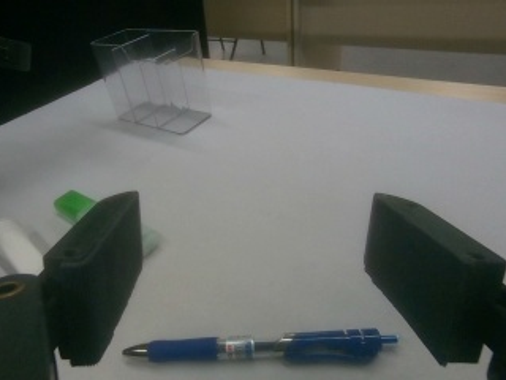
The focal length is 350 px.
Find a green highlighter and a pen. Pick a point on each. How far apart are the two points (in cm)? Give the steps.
Green highlighter: at (73, 205), depth ≈ 30.5 cm
Pen: at (350, 345), depth ≈ 17.6 cm
Offset across the image ≈ 20.9 cm
Depth offset = 30.5 - 17.6 = 12.9 cm
Distance = √(offset across the image² + depth offset²) = √(20.9² + 12.9²) = 24.6 cm
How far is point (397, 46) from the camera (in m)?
1.534
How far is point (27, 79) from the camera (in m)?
0.558
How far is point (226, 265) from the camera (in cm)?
24.2
